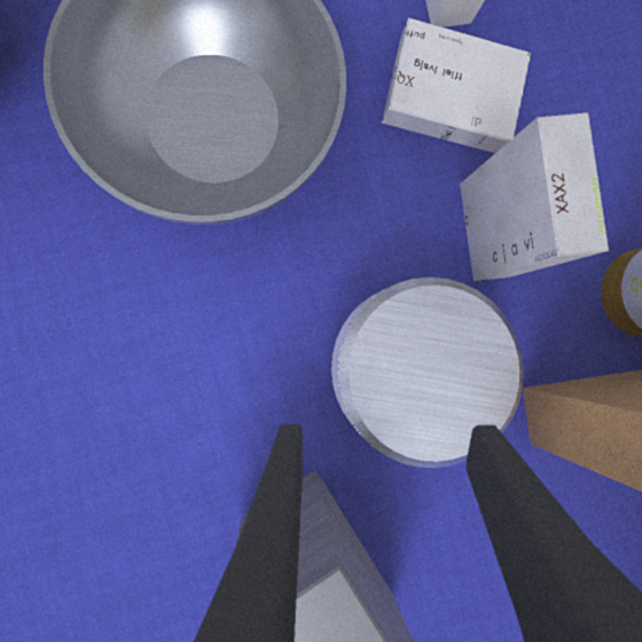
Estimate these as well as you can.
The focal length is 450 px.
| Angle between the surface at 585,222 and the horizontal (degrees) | 0 |
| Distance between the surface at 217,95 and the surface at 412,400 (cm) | 17.5 |
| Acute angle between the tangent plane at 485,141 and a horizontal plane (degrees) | 89 |
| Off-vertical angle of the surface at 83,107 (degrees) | 32 |
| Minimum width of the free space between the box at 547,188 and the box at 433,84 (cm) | 1.4 |
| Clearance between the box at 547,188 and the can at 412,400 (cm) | 1.3 |
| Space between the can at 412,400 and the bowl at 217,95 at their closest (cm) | 5.7 |
